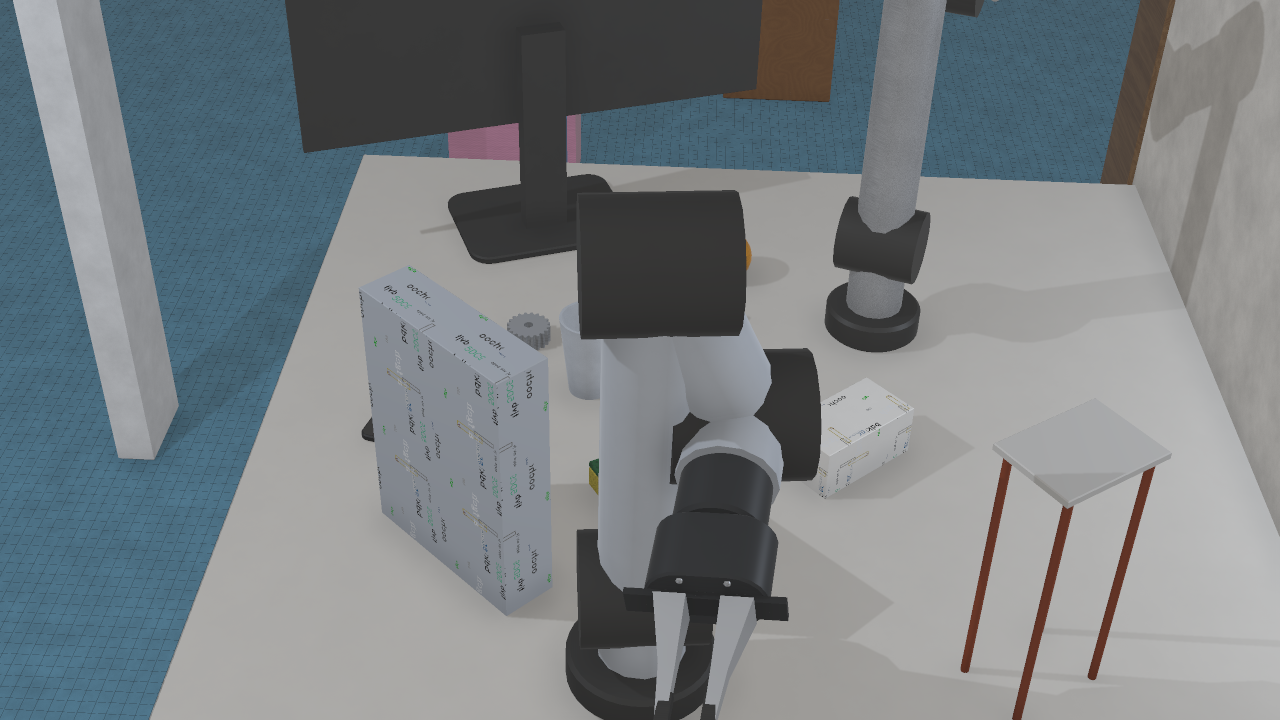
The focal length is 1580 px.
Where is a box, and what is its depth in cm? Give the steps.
Location: (460, 435)
Edges: (449, 292), (481, 594)
Apparent size = √((481 - 449)² + (594 - 292)²) = 304 px
True size ≈ 29.9 cm
Depth = focal length × true size / apparent size = 1580 × 29.9 / 304 = 155.4 cm
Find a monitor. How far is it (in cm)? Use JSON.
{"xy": [509, 79], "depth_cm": 194.1}
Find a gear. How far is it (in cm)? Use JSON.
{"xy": [530, 329], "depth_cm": 184.4}
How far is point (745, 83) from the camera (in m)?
2.057
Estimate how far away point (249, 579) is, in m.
1.534
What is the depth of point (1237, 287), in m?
1.765
